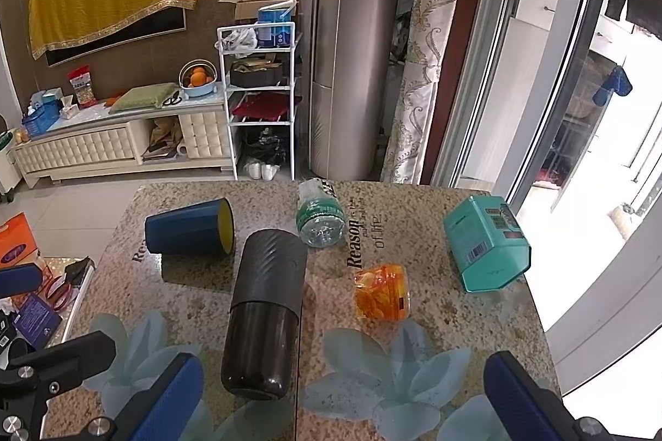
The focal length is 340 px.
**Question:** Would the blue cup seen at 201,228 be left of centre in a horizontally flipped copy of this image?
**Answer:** No.

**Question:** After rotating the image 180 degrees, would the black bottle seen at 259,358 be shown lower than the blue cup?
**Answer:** No.

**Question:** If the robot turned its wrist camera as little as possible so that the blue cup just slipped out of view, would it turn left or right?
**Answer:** Right.

